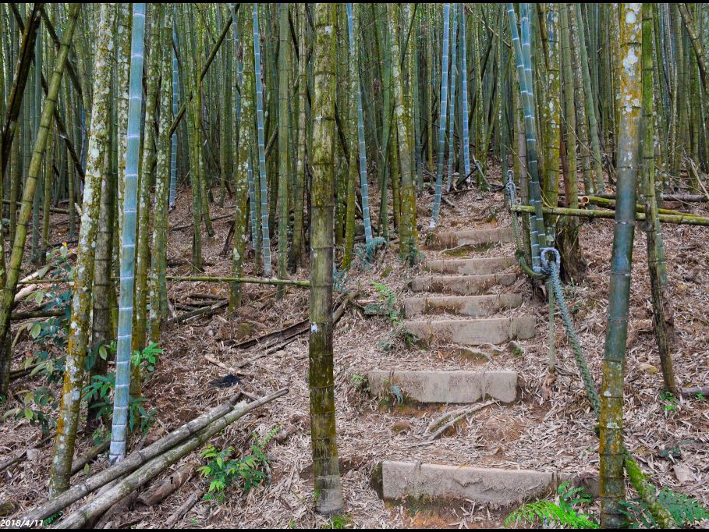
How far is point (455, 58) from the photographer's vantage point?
581 cm

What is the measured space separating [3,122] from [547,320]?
3563 millimetres

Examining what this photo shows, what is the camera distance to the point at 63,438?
205cm

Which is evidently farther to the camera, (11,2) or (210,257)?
(210,257)

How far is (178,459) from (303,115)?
2723 millimetres

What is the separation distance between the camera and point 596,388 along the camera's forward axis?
229cm

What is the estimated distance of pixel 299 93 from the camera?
3.80 meters

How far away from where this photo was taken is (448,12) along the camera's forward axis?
4.94 m

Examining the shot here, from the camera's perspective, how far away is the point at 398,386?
2762 millimetres

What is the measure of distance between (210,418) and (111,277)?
893mm

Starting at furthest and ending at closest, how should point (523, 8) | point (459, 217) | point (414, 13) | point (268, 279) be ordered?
point (459, 217)
point (414, 13)
point (268, 279)
point (523, 8)

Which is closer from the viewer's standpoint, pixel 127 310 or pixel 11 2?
pixel 127 310

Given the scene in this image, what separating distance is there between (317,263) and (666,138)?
12.7 feet

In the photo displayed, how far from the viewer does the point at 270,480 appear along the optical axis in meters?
2.20

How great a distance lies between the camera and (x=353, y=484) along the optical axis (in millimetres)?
2139

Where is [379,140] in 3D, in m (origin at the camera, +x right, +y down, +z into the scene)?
(0.42, -2.10, 7.89)

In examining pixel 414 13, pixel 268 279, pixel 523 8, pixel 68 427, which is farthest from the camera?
pixel 414 13

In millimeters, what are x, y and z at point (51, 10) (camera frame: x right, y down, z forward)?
(-2816, -2378, 4408)

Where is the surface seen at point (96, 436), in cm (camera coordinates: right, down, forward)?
(-128, 85, 235)

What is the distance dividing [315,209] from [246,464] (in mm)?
1275

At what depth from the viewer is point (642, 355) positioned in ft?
8.02

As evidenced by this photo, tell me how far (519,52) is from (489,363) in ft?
6.11
